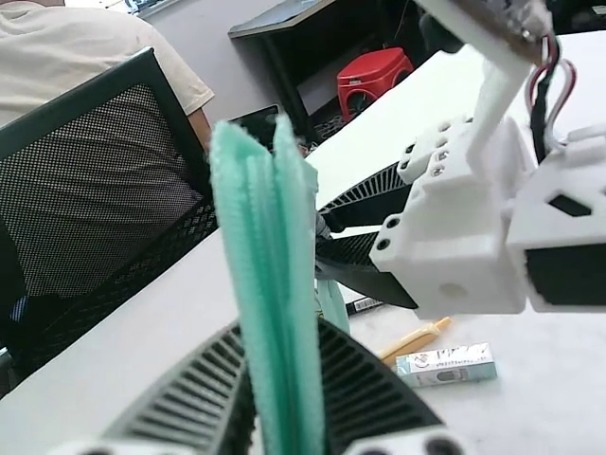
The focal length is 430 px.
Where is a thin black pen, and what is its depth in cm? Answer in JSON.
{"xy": [365, 305], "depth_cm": 34.6}
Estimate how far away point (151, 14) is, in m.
2.030
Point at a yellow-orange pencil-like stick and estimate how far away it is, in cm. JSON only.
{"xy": [417, 339], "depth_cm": 29.9}
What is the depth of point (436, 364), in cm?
26.9
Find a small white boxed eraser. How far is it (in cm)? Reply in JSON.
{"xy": [445, 364], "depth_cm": 26.6}
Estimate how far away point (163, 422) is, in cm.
8.5
